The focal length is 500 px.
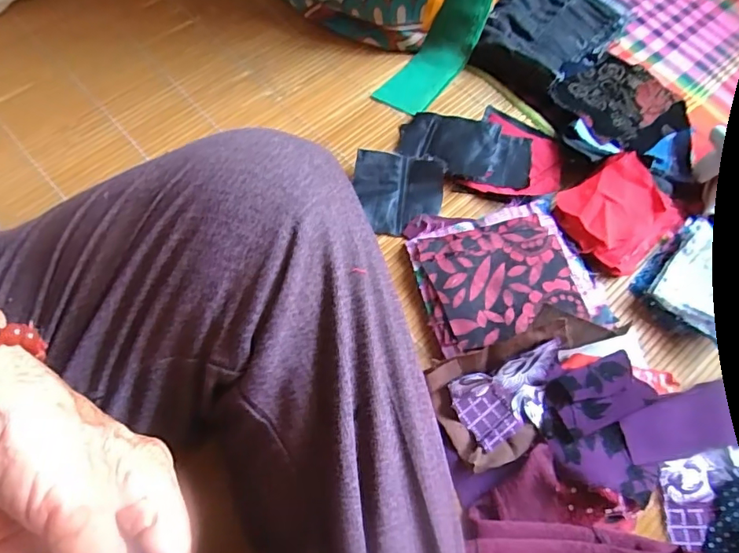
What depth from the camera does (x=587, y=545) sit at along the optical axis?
0.320 metres

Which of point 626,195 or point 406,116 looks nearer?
point 626,195

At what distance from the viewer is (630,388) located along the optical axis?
34.7 cm

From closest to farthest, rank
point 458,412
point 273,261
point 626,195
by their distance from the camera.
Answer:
point 273,261 < point 458,412 < point 626,195

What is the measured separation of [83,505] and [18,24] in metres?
0.476

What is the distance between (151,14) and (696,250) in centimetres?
52.8

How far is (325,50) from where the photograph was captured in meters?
0.497

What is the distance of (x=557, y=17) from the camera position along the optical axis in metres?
0.523

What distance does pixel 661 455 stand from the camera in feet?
1.130

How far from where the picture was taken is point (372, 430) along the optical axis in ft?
0.815

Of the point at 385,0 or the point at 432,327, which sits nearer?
the point at 432,327

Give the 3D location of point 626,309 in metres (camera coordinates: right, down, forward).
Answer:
(0.201, 0.026, 0.394)

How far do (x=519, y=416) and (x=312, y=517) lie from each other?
0.550ft

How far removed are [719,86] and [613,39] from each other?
0.434ft

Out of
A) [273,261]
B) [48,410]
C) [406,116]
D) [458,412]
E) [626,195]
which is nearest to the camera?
[48,410]

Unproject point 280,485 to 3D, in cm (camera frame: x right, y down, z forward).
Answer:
(-4.6, 10.8, 25.9)

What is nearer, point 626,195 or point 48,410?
point 48,410

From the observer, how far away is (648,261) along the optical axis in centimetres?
40.7

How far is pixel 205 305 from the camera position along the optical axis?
0.232 meters

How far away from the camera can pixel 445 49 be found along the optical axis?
48.4 cm

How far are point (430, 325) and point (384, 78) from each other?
0.249 m

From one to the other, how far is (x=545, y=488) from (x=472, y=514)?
53mm

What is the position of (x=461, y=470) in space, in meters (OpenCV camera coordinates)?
(0.062, 0.131, 0.338)
